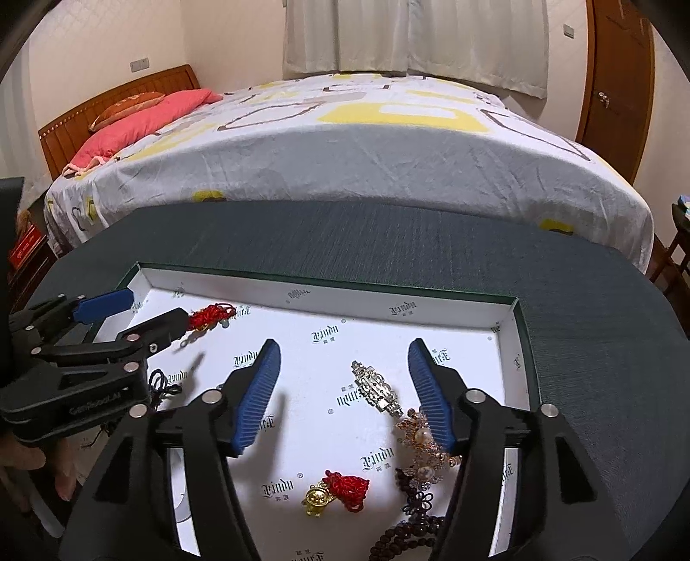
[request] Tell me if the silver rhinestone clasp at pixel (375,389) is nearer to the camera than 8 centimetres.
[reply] Nope.
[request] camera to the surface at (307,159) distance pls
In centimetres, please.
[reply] Roughly 35.1 centimetres.
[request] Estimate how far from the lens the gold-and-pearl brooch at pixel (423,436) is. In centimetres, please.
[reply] Roughly 12.5 centimetres.
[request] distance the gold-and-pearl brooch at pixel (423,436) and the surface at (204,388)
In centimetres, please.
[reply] Roughly 14.6 centimetres.
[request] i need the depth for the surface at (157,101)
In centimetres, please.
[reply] Roughly 89.9 centimetres.
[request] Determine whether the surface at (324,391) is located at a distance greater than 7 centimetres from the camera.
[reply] Yep.
